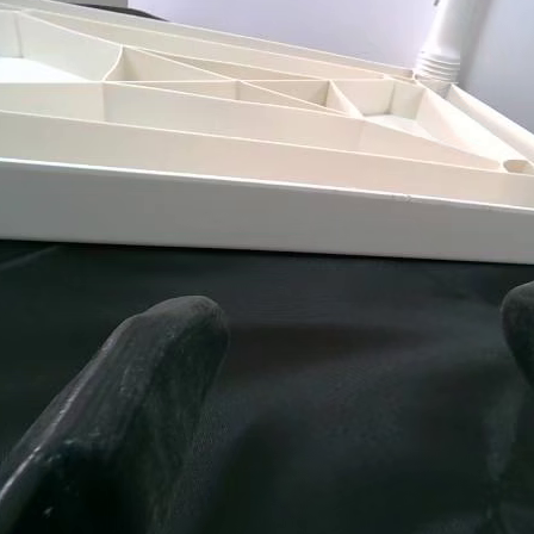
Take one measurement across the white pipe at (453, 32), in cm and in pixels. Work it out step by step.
Real span ≈ 4.1 cm
Edges: (432, 27), (469, 37)
Span in the image = sqrt((469 - 432)^2 + (37 - 27)^2) = 38 px
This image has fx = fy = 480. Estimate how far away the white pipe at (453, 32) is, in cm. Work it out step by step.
Distance = focal length * real span / span in the image = 480 * 4.1 / 38 = 51.8 cm
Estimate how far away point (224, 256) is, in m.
0.180
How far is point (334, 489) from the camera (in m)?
0.120
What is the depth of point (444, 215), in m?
0.191
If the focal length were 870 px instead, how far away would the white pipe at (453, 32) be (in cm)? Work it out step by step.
Distance = focal length * real span / span in the image = 870 * 4.1 / 38 = 93.9 cm
